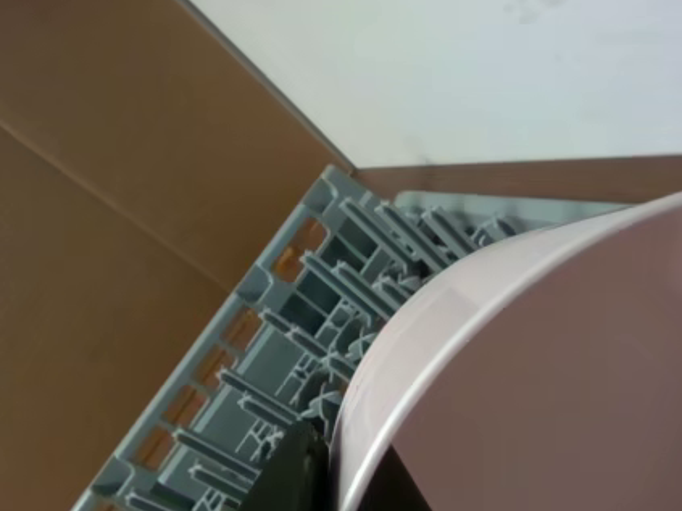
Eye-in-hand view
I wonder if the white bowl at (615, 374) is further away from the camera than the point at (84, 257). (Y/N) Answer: N.
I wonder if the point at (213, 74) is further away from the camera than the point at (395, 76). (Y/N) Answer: Y.
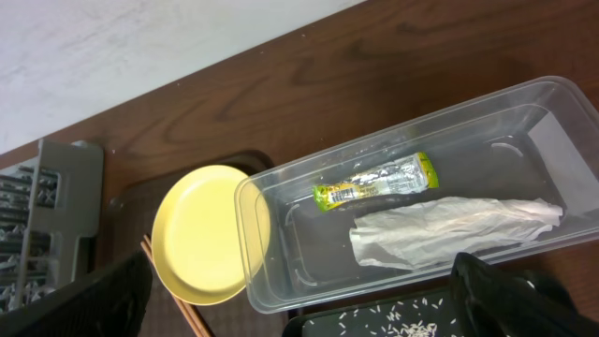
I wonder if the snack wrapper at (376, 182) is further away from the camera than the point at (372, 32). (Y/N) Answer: N.
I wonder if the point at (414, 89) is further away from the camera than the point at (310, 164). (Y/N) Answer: Y.
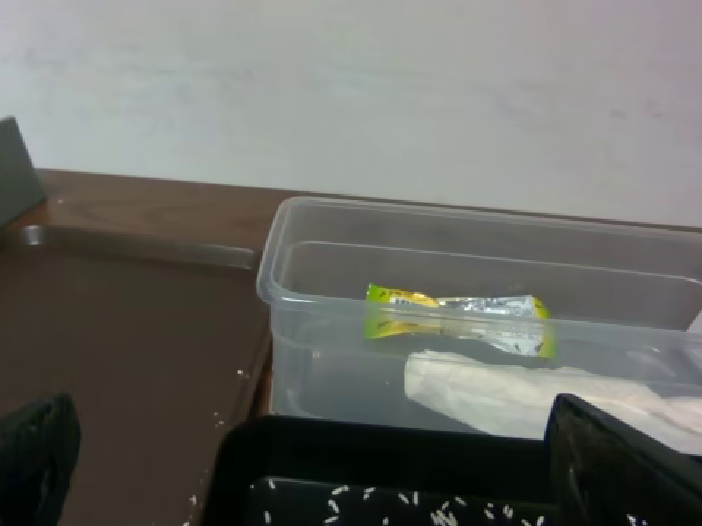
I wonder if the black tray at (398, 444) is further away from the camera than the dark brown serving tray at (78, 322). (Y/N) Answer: N.
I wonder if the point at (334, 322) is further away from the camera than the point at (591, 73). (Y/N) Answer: N.
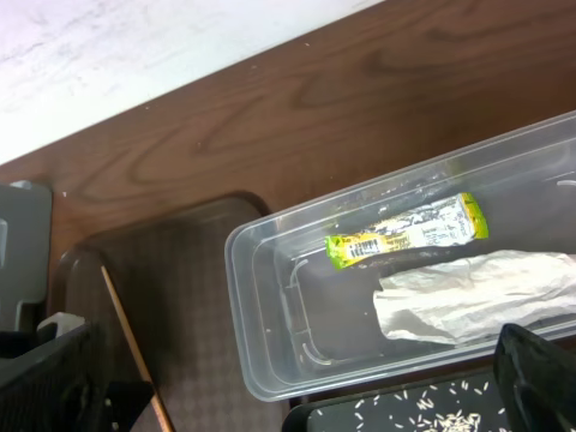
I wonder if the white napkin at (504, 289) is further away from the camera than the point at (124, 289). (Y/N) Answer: N.
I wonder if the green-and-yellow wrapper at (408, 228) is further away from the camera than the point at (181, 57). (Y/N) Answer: N.
